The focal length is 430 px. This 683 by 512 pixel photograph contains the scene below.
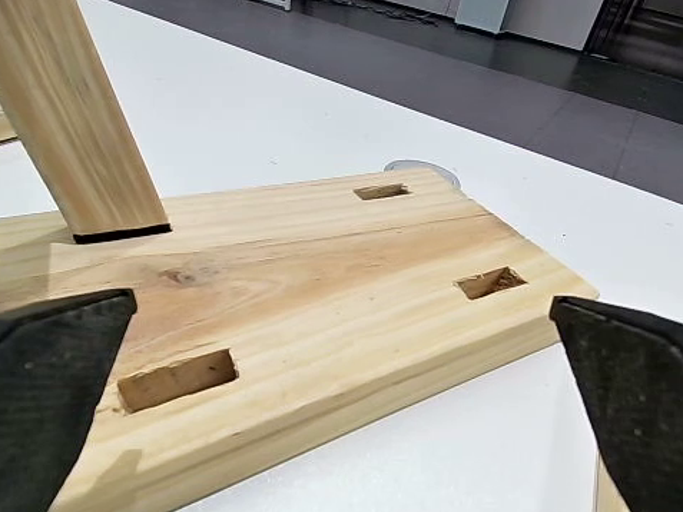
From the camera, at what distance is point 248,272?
182 mm

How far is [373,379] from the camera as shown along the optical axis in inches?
5.77

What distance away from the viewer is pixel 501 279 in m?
0.213

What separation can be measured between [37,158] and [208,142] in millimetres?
174

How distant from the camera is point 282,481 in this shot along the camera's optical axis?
0.453 ft

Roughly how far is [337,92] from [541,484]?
415 millimetres

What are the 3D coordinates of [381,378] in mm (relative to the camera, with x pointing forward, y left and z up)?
(149, -14, -42)

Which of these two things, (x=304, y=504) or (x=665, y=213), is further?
(x=665, y=213)

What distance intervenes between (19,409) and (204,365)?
0.273ft

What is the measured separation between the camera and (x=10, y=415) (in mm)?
61

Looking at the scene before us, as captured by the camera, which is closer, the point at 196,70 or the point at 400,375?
the point at 400,375

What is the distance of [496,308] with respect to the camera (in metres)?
0.184

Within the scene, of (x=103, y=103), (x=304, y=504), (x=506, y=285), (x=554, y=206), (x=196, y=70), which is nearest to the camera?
(x=304, y=504)

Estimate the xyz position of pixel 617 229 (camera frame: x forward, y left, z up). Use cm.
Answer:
(31.4, -20.0, 1.9)

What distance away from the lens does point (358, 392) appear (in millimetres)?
145

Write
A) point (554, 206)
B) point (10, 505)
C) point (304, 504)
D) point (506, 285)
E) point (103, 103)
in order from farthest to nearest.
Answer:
point (554, 206)
point (506, 285)
point (103, 103)
point (304, 504)
point (10, 505)

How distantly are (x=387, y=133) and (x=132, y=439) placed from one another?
1.104 ft

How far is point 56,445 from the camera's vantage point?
2.79 inches

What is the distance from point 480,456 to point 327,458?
0.184 ft

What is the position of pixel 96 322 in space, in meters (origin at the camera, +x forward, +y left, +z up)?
(0.083, 0.047, -0.013)

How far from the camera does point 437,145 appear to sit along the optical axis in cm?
39.1

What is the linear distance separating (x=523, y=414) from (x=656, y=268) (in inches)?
6.94

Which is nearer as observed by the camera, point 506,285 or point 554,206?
point 506,285
